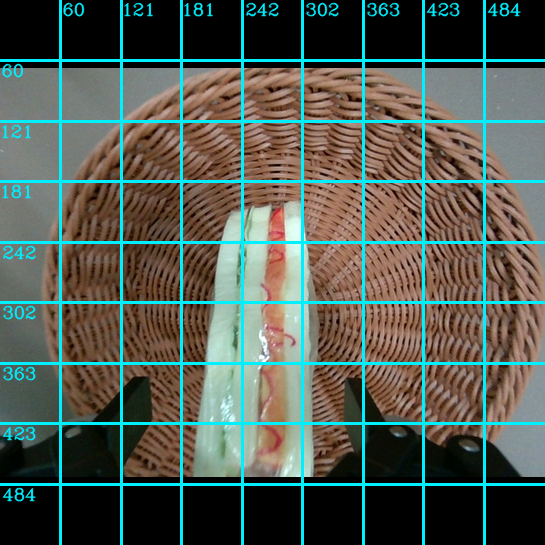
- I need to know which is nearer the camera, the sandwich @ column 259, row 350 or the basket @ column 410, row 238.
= sandwich
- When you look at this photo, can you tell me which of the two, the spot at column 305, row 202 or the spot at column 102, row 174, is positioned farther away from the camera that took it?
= spot at column 305, row 202
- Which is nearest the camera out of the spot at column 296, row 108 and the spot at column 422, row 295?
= spot at column 296, row 108
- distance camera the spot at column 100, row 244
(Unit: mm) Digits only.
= 209
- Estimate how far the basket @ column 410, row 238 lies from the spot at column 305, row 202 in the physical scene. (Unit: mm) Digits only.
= 74
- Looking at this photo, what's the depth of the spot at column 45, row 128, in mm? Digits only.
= 226
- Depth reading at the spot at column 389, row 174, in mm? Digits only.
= 210
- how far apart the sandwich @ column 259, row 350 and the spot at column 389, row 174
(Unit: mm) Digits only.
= 139
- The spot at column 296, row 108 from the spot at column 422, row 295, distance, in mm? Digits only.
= 147
